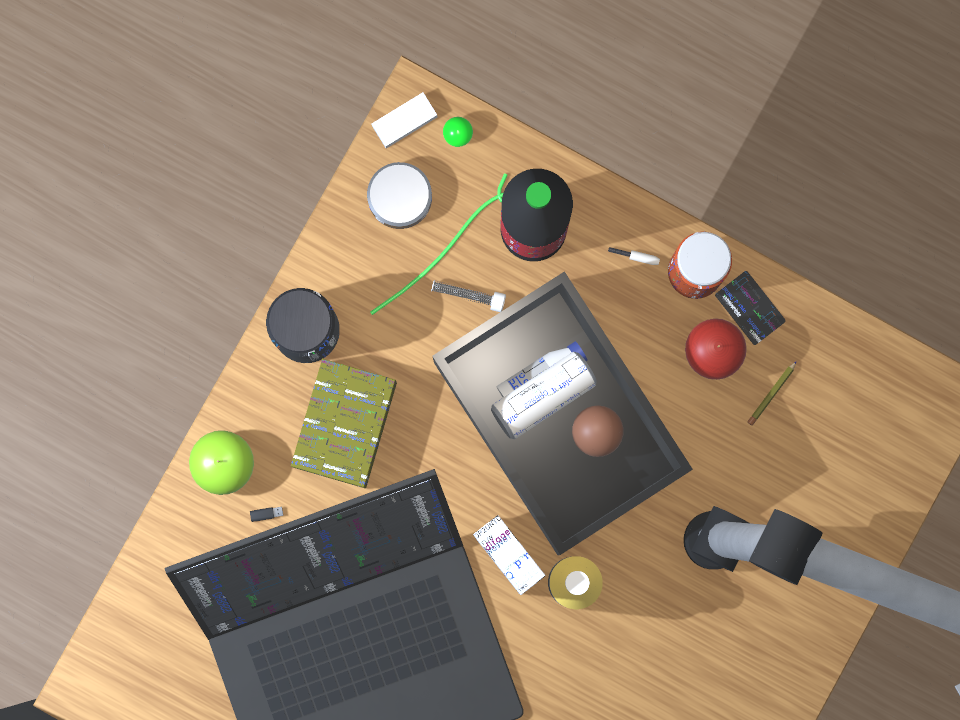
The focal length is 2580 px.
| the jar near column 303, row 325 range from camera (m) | 3.28 |
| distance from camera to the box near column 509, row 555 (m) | 3.20 |
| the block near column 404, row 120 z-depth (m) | 3.41 |
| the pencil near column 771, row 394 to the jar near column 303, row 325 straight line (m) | 0.62 |
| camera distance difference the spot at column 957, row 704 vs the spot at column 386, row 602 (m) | 0.77 |
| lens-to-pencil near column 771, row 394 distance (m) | 3.39 |
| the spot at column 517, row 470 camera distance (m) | 3.39 |
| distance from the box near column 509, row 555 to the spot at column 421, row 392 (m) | 0.30 |
